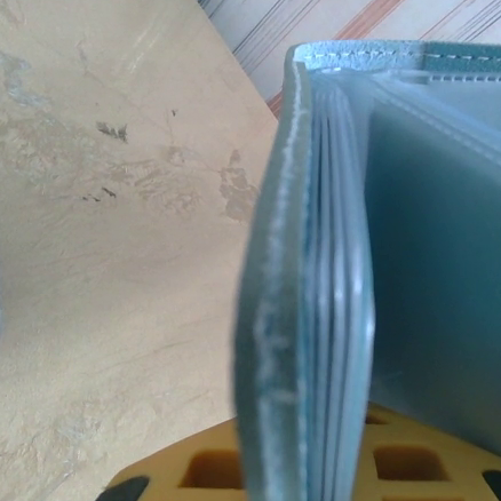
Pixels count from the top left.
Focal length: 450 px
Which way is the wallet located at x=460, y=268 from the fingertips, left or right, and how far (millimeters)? right: 23 millimeters
